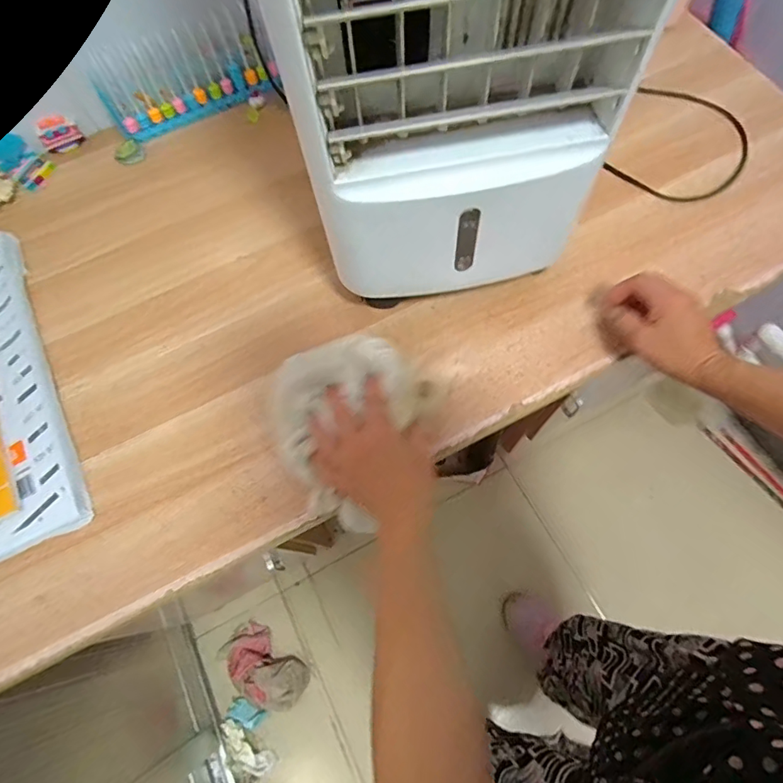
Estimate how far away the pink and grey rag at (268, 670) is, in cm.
100.2
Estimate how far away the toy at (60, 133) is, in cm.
60.9
